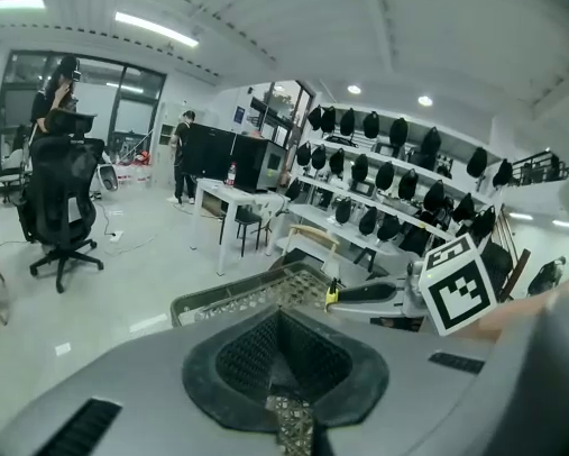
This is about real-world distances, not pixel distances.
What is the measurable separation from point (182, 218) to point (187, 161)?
1.18 m

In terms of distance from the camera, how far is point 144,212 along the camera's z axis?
193.2 cm

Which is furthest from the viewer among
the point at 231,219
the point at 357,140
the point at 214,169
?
the point at 357,140

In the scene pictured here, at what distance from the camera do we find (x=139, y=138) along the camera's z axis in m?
2.66

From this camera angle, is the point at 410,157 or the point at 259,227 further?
the point at 259,227

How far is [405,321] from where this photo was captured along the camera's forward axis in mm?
167

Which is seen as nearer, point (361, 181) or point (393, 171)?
point (393, 171)

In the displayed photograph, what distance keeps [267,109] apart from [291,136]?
5.459ft

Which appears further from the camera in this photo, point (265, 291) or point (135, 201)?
point (135, 201)

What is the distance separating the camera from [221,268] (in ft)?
4.66

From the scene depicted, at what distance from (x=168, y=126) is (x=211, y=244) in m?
2.72

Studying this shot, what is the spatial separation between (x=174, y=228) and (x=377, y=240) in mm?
2336

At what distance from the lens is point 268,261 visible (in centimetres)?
191.1

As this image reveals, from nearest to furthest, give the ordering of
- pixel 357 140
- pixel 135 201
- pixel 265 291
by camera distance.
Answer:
pixel 265 291, pixel 357 140, pixel 135 201

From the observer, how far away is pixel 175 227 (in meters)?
1.91

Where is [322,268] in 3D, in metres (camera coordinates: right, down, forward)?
(0.283, 0.303, 1.223)

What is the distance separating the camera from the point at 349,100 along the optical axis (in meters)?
5.58

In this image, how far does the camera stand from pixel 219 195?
1.27 metres

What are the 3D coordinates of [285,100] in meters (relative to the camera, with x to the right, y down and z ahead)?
(0.094, -4.737, 5.397)

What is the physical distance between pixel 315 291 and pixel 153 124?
441.1 cm

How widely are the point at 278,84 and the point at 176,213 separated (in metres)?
5.63

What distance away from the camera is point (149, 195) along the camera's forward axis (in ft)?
8.19

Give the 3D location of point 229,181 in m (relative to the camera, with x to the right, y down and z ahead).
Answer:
(-0.450, -0.384, 1.316)
